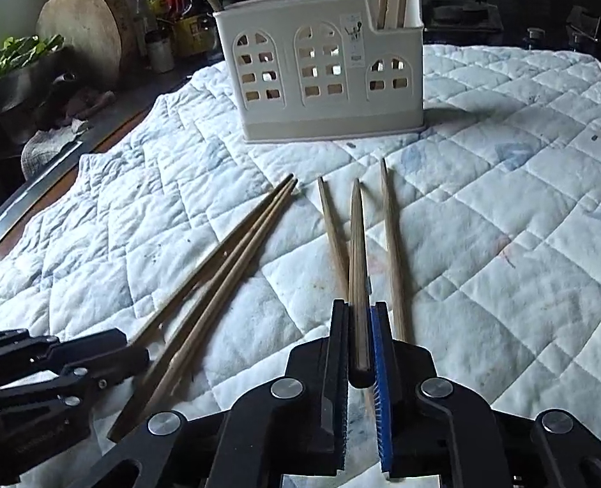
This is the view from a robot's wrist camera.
> What is the depth value of the round wooden board @ column 84, row 27?
70.4 centimetres
> What is the depth value of the beige utensil holder @ column 324, row 74?
33.9 centimetres
> What is the depth value of the surface at column 301, row 84?
34.9 centimetres
